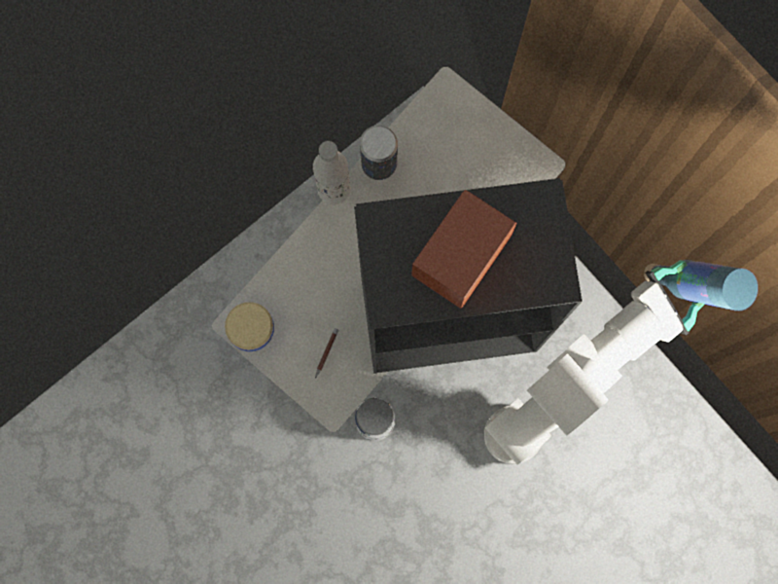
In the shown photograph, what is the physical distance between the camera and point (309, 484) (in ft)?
6.769

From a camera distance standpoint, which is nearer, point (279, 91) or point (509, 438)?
point (509, 438)

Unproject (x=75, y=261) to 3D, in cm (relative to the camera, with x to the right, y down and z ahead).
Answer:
(-79.0, -7.7, 298.0)

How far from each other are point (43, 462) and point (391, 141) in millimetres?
827

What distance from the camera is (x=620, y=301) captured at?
2.965 m

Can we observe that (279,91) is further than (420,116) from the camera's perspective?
Yes

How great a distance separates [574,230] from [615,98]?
752 mm

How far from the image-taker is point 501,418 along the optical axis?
77.15 inches

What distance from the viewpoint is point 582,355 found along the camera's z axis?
1.729 m

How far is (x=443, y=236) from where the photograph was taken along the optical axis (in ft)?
5.104

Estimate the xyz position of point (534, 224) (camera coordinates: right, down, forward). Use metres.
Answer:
(0.201, -0.094, 1.637)

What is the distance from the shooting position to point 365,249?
5.345 ft

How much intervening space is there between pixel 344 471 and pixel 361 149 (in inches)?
22.11

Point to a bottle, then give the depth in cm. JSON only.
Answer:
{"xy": [711, 284], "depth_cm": 171.7}

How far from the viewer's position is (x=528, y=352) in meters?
2.100

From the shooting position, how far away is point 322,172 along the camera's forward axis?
6.564 feet

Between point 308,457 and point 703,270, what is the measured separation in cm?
75.8

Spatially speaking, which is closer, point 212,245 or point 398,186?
point 398,186
